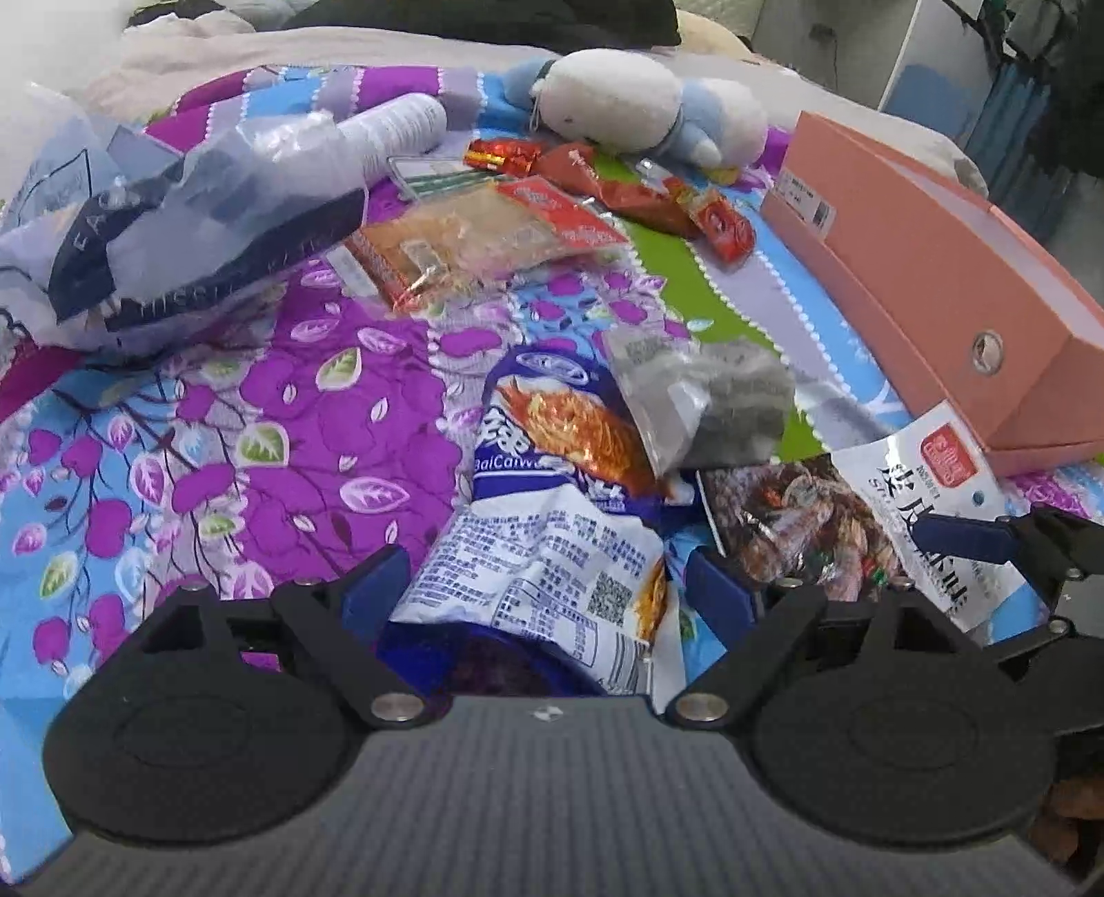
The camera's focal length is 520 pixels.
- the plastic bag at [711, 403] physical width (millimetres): 48
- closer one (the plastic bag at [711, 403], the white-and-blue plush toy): plastic bag
